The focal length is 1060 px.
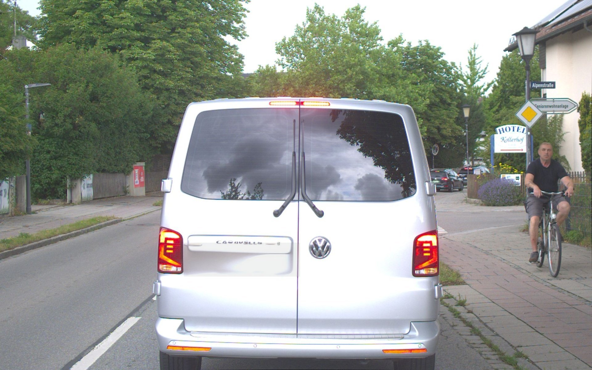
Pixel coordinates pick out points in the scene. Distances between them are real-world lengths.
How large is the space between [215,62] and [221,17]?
7.91 feet

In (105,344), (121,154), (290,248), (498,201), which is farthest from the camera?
(121,154)

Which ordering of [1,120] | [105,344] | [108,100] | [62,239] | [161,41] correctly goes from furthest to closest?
[161,41]
[108,100]
[1,120]
[62,239]
[105,344]

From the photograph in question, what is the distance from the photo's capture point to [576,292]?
1252 cm

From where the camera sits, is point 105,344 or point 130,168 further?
point 130,168

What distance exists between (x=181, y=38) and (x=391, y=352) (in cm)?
4615

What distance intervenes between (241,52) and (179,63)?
544cm

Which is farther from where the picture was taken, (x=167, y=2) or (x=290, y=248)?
(x=167, y=2)

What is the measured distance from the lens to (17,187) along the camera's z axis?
2885 centimetres

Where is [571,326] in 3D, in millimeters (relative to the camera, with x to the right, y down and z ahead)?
(2599, 1357, 9909)

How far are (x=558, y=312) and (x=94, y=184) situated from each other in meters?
30.2

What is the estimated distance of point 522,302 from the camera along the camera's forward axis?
461 inches

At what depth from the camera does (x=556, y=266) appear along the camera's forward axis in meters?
14.1

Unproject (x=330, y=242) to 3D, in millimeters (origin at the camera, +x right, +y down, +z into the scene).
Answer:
(218, 368, 6391)

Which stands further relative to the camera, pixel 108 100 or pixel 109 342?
pixel 108 100

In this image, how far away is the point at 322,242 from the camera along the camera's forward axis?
6.40 m

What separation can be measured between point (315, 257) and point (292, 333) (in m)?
0.49

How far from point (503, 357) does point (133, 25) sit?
140ft

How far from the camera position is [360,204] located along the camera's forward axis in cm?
643

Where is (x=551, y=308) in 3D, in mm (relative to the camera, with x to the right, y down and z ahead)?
(2715, 1334, 11140)

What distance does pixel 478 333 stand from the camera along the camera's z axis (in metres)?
9.81

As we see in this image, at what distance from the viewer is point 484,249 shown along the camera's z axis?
18.3 metres

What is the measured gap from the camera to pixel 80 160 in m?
38.0
